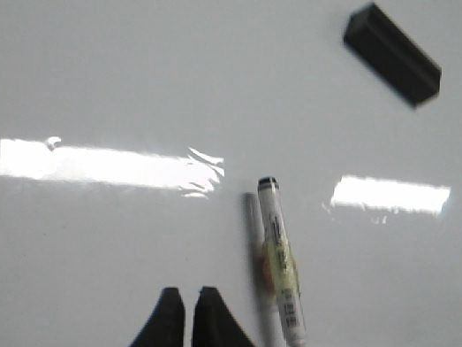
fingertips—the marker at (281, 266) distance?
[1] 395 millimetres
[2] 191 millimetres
[2] 191 millimetres
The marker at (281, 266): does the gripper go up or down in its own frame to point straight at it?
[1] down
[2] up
[1] down
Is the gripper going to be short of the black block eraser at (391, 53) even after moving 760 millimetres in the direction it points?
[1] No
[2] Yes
[1] No
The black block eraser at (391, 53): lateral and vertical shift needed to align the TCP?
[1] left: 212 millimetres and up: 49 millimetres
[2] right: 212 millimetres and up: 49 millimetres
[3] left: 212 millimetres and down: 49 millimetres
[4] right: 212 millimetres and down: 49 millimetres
[2] right: 212 millimetres and up: 49 millimetres
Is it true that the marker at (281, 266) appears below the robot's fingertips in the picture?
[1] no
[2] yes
[1] no
